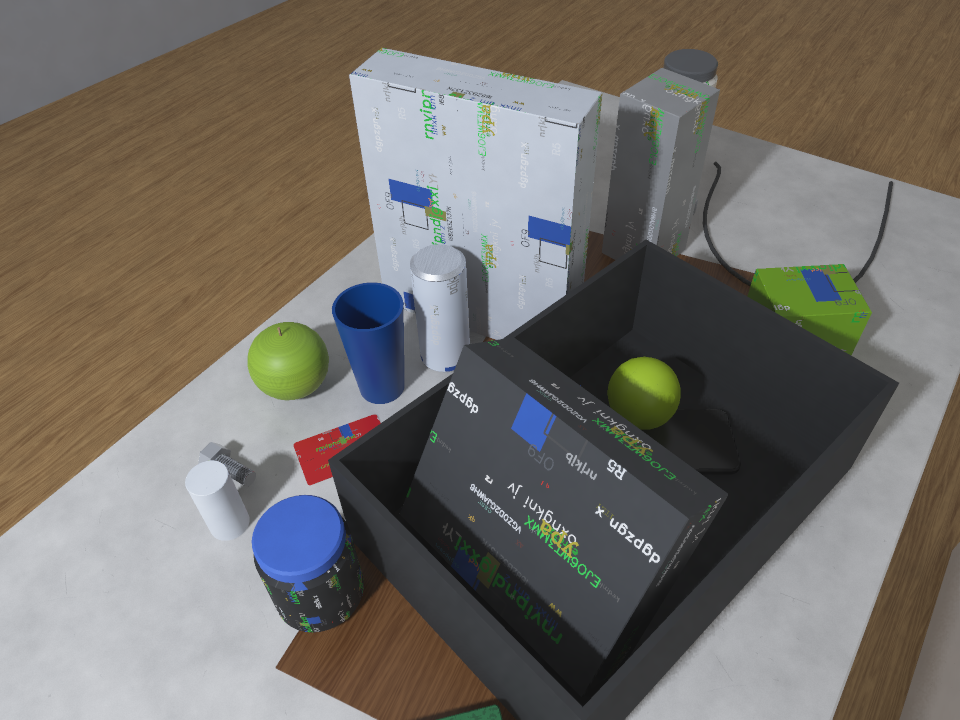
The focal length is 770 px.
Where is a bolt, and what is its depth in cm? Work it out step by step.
Pixel: (232, 464)
Edge pixels: (202, 450), (255, 476)
Size in pixels = √((255 − 202)² + (476 − 450)²) = 59 px
Real size ≈ 5.8 cm
Depth = focal length × real size ÷ size in pixels = 770 × 5.8 ÷ 59 = 75.7 cm
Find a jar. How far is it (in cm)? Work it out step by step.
Pixel: (308, 563)
Edge pixels: (264, 584), (352, 542)
Size in pixels = √((352 − 264)² + (584 − 542)²) = 98 px
Real size ≈ 7.0 cm
Depth = focal length × real size ÷ size in pixels = 770 × 7.0 ÷ 98 = 55.0 cm
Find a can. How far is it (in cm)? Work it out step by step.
Pixel: (440, 305)
Edge pixels: (415, 310), (467, 306)
Size in pixels = √((467 − 415)² + (310 − 306)²) = 52 px
Real size ≈ 5.0 cm
Depth = focal length × real size ÷ size in pixels = 770 × 5.0 ÷ 52 = 74.0 cm
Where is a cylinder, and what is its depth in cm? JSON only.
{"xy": [217, 500], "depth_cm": 63.6}
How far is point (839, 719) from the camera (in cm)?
119.6
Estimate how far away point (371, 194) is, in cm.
76.6
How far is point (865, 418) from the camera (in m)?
0.60
